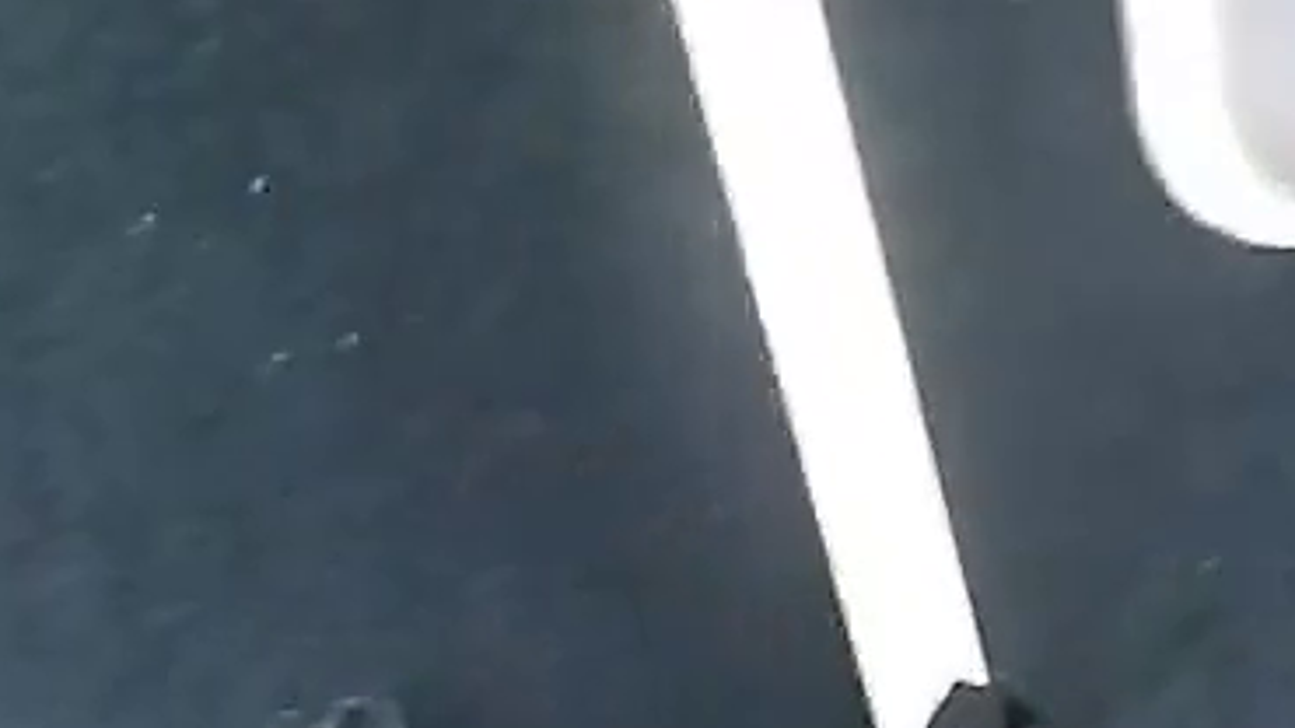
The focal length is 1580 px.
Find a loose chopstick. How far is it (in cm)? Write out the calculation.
Location: (778, 222)
Endpoints: (738, 250), (874, 215)
Span in the image = √((874 − 738)² + (250 − 215)²) = 140 px
Physical span ≈ 1.3 cm
Depth = focal length × physical span / span in the image = 1580 × 1.3 / 140 = 14.7 cm
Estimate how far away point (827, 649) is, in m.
0.154
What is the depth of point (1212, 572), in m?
0.164
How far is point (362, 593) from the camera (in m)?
0.139
